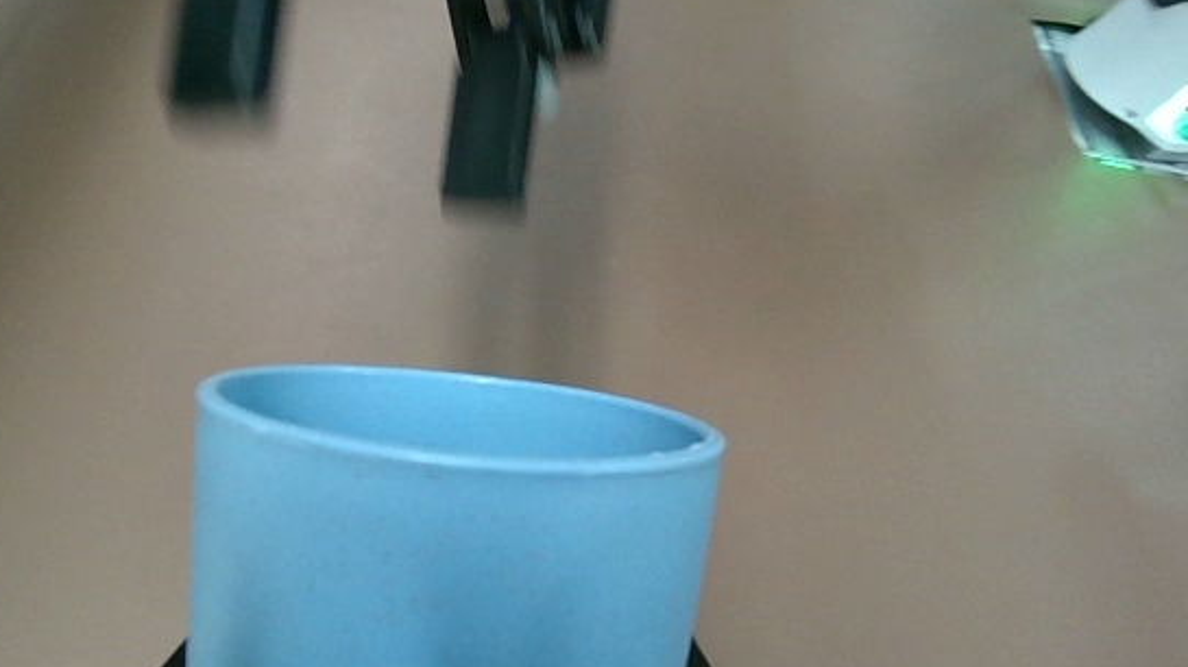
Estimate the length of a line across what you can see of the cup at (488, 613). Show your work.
Actual size ≈ 6.8 cm
Opposite edges: (192, 601), (693, 622)
Size in the image = √((693 − 192)² + (622 − 601)²) = 501 px
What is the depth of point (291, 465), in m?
0.096
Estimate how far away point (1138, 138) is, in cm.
74.3
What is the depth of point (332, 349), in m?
0.526
